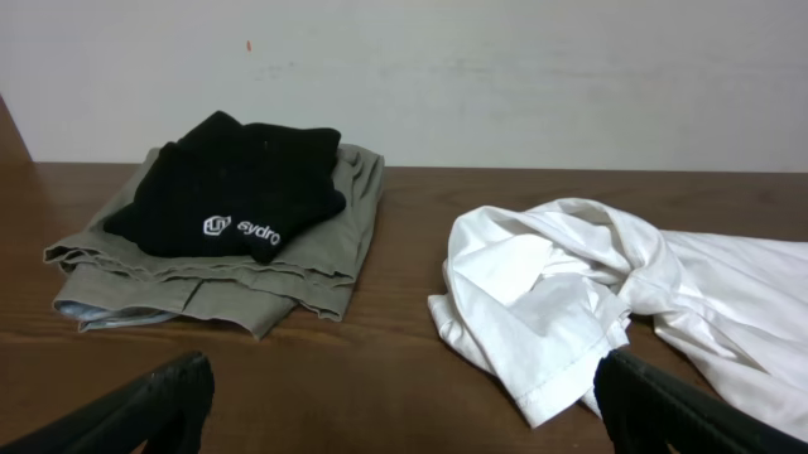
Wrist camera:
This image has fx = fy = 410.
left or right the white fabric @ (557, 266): right
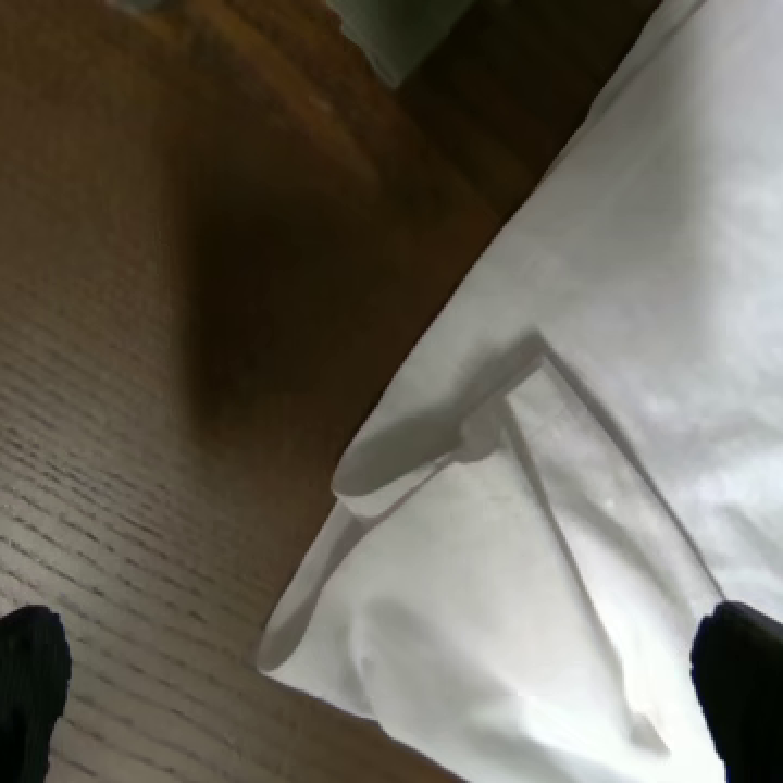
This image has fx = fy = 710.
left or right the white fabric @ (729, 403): right
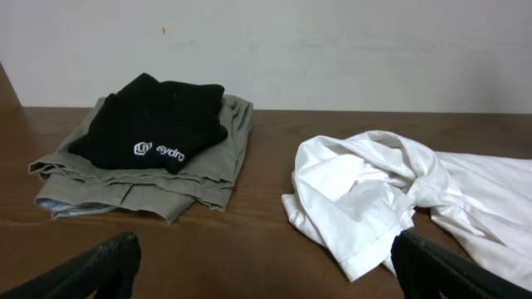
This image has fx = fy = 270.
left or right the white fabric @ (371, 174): right
